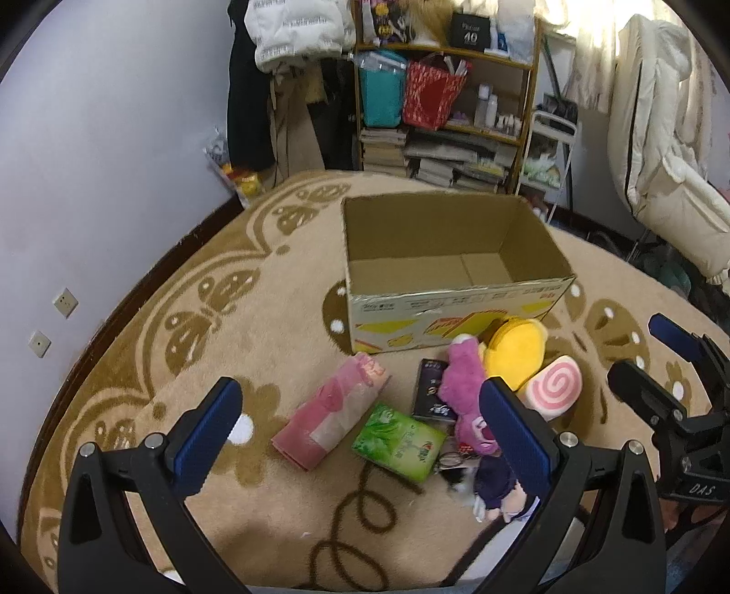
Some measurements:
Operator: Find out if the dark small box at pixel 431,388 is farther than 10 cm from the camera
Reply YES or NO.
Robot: YES
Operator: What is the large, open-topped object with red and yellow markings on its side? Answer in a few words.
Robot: A cardboard box
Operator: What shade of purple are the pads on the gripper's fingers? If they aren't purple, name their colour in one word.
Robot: Blue
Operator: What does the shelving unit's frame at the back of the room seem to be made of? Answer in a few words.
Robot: Wood
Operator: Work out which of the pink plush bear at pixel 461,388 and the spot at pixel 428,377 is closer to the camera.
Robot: the pink plush bear at pixel 461,388
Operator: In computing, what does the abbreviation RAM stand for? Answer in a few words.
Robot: Random access memory
